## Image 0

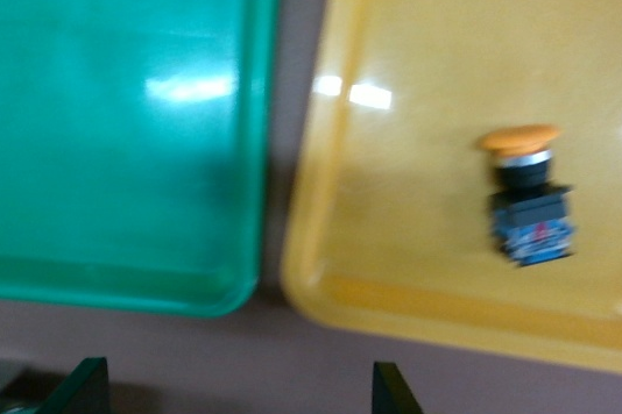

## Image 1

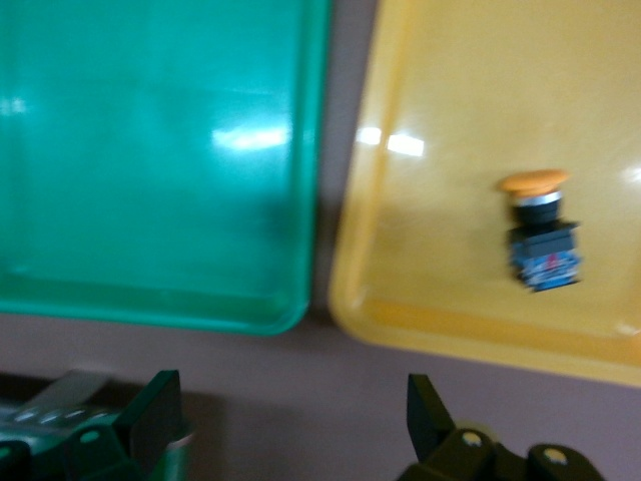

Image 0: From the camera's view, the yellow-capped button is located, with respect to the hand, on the right.
